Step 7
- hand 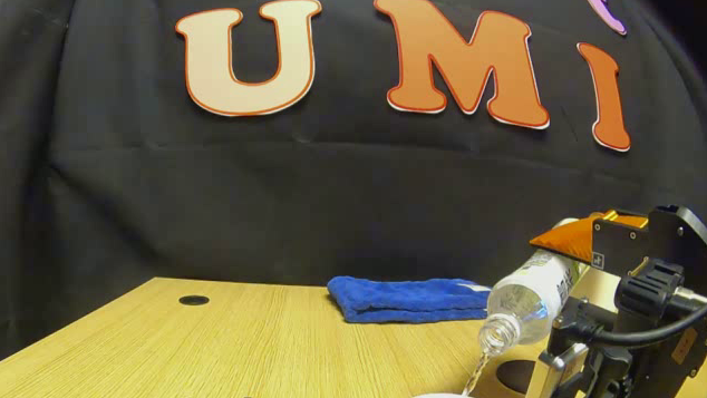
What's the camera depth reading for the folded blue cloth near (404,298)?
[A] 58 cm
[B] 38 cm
A
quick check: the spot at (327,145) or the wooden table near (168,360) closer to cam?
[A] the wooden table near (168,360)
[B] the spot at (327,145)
A
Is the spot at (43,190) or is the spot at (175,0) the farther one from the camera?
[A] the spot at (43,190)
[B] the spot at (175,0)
B
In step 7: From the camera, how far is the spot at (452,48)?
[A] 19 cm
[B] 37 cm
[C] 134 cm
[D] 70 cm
D
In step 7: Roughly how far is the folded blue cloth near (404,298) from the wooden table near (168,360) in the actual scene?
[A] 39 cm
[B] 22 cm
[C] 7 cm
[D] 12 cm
A
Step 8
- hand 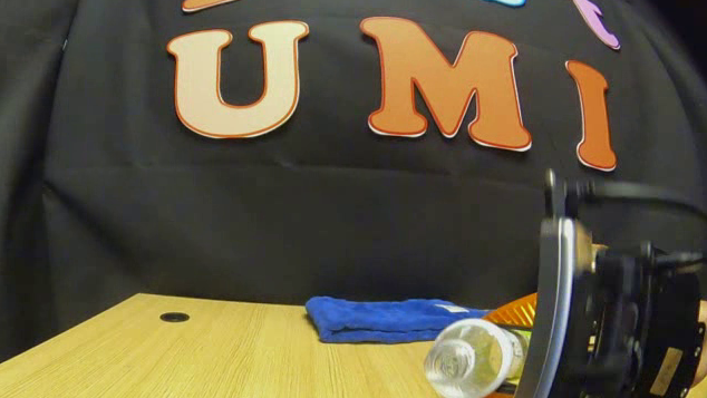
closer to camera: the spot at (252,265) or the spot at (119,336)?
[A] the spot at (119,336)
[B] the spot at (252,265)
A
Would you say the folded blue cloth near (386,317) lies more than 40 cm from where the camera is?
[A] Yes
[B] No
A
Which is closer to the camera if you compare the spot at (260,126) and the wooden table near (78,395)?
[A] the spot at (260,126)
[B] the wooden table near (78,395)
B
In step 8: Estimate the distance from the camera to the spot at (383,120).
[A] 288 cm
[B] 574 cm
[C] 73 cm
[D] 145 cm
C
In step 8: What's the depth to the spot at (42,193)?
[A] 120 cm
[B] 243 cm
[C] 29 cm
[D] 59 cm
D
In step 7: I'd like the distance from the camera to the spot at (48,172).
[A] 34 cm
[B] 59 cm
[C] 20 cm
B
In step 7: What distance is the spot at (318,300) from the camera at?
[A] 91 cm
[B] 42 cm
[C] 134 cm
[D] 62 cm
D
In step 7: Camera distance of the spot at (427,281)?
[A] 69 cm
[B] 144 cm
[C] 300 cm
A
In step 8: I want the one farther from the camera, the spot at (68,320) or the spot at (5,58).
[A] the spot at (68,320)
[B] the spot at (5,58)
A
